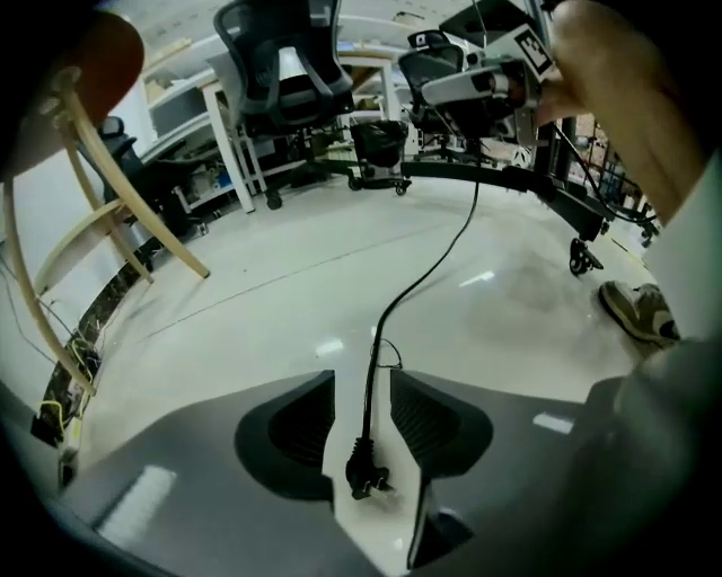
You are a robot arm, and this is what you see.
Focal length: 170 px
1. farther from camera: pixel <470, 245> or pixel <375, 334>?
Pixel <470, 245>.
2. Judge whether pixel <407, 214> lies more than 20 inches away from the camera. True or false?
False.
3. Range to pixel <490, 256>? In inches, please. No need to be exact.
10 inches.
